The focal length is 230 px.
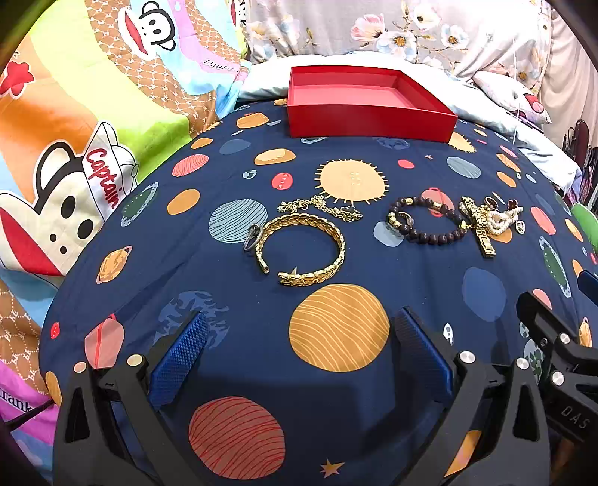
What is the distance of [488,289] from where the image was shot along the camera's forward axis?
11.8 centimetres

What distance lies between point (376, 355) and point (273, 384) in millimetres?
54

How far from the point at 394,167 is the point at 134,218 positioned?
0.278 m

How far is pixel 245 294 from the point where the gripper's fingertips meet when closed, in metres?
0.032

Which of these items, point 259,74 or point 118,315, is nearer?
point 118,315

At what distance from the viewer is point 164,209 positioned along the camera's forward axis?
194 millimetres

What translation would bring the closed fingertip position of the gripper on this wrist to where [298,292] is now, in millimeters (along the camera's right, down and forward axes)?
(-1, -6, 1)

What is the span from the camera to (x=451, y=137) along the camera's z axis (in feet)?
0.945

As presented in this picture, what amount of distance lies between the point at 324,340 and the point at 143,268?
141 mm

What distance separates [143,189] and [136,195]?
0.50 inches

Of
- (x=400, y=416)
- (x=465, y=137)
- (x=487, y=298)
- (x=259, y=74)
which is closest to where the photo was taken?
(x=400, y=416)

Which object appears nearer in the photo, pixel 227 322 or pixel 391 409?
pixel 391 409

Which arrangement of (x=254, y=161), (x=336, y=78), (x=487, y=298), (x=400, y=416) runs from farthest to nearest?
1. (x=336, y=78)
2. (x=254, y=161)
3. (x=487, y=298)
4. (x=400, y=416)

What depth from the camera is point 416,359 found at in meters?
0.082

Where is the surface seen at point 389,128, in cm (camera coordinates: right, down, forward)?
(11.9, -15.0, 26.0)

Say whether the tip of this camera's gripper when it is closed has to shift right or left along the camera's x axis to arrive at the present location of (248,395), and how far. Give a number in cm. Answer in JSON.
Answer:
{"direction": "left", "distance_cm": 2.5}

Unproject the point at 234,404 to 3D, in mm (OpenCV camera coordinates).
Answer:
(-32, 79, 88)

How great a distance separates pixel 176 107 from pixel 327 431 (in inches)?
18.75

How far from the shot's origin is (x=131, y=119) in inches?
8.60

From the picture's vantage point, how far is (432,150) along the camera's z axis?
0.250m

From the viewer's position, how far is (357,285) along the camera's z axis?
133mm

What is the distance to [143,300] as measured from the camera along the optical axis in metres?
0.129

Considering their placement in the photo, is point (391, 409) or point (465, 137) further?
point (465, 137)

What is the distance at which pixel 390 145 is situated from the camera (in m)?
0.255

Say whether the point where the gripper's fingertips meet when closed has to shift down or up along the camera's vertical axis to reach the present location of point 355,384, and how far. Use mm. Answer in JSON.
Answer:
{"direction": "down", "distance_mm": 34}

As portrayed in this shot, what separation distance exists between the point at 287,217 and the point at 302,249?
0.029 meters

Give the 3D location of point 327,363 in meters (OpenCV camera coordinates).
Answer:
(0.014, 0.060, 0.103)
